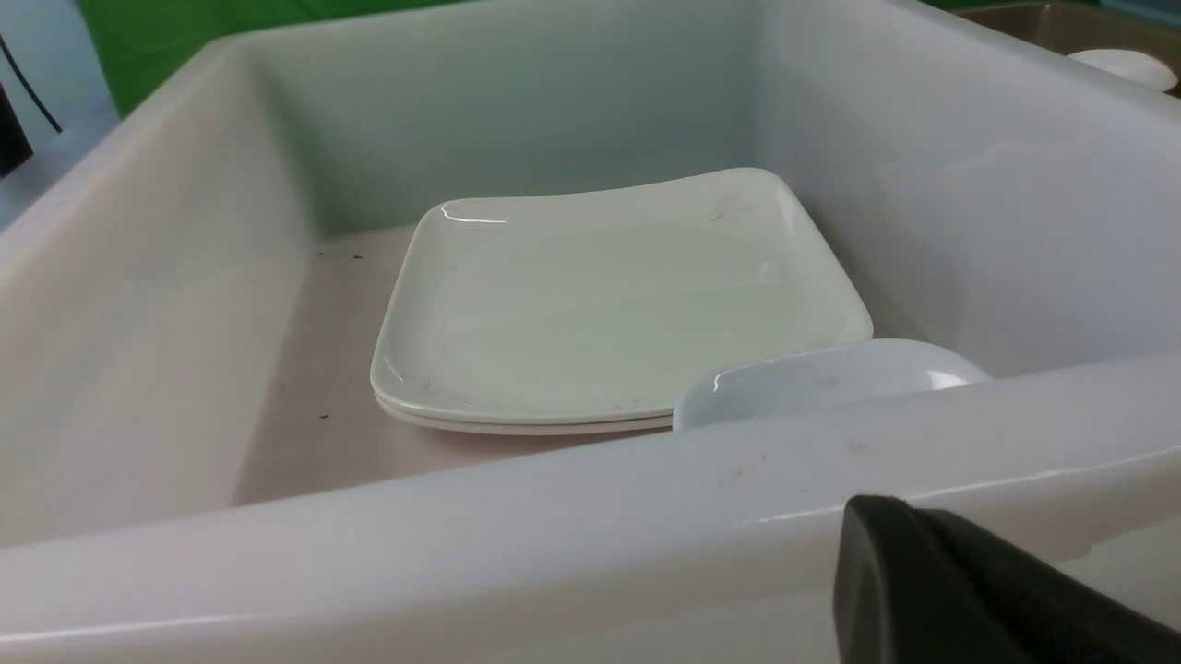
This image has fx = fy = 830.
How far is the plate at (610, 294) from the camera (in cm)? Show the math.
True size ≈ 24.6 cm
Edge pixels: (380, 333), (849, 281)
Size in the image = √((849 - 380)² + (333 - 281)²) = 472 px
Depth = focal length × true size / size in the image = 830 × 24.6 / 472 = 43.3 cm
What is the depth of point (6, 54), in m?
0.782
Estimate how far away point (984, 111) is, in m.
0.343
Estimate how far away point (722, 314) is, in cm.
44.1
